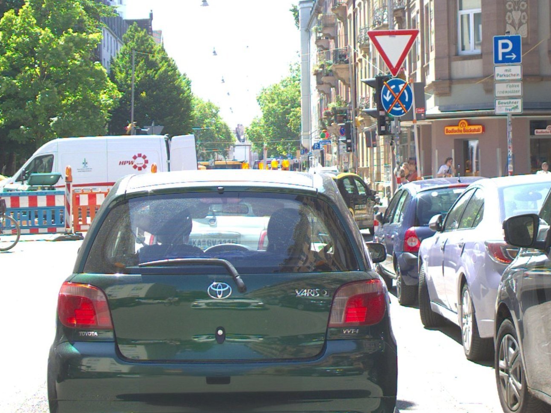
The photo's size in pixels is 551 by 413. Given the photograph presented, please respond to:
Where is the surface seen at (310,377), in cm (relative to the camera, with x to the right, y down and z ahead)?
(15, 76, 653)

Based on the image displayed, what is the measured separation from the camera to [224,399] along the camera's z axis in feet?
21.3

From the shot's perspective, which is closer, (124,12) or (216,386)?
(216,386)

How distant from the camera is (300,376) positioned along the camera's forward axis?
6.50m

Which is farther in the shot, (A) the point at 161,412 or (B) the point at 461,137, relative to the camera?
(B) the point at 461,137

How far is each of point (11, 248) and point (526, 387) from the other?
72.5ft

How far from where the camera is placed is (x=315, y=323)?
21.7 ft

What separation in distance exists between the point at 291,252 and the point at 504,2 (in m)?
41.1

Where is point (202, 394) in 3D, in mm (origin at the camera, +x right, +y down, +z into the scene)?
(-320, 826, 6493)

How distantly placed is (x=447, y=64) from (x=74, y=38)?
14264 millimetres

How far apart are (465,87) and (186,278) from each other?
43.0 metres

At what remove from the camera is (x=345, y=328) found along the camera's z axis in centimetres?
662

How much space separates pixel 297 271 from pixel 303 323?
0.33 m

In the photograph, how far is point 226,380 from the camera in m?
6.51

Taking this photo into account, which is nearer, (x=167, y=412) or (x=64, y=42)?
(x=167, y=412)

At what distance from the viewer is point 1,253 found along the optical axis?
2874 cm

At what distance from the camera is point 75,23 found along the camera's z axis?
5412 cm

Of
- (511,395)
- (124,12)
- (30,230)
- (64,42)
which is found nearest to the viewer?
(511,395)

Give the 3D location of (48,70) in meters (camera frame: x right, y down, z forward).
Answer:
(-8.58, -5.09, 55.12)

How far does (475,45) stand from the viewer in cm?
4918

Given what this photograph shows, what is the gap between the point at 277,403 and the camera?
21.4ft

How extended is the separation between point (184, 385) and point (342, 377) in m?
0.70

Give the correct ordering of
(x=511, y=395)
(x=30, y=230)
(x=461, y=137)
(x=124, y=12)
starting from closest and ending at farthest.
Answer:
(x=511, y=395) < (x=30, y=230) < (x=461, y=137) < (x=124, y=12)
